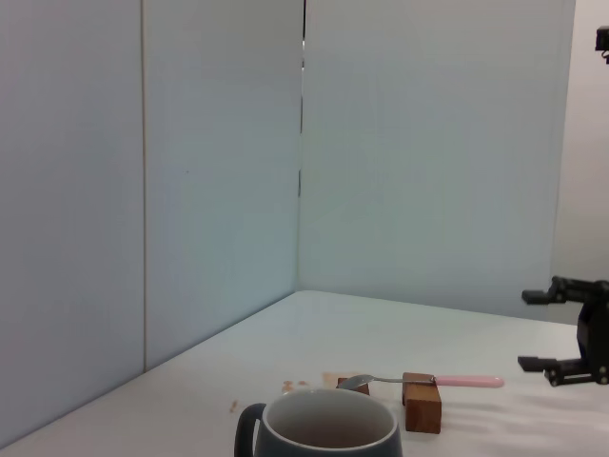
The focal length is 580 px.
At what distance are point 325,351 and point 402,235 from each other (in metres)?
0.304

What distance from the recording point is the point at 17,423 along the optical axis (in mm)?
471

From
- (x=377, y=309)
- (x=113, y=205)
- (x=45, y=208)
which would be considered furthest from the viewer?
(x=377, y=309)

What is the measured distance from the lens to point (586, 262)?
2358mm

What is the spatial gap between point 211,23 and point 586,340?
51.1 cm

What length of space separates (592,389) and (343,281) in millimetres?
440

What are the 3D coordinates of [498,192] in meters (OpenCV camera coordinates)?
(0.301, -0.057, 0.878)

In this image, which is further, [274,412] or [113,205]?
[113,205]

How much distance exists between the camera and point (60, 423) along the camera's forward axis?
0.506 m

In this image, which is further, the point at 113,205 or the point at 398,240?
the point at 398,240

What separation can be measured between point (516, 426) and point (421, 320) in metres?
0.316

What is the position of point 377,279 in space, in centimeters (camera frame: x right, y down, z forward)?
(13.0, 8.0, 95.4)

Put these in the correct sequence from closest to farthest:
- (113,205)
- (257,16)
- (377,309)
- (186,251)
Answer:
(113,205) → (186,251) → (257,16) → (377,309)

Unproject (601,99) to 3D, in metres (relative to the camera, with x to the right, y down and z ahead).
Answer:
(1.172, -0.508, 2.260)

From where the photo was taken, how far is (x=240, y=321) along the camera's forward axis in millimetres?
813

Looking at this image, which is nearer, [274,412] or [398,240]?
[274,412]

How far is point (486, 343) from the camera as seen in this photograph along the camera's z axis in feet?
2.437

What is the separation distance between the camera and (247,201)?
80.4cm

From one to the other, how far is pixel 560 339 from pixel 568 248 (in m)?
1.775

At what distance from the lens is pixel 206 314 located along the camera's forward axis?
727mm

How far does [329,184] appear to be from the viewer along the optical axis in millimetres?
957

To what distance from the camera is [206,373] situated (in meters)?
0.624

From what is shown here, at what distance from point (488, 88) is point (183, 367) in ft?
1.929
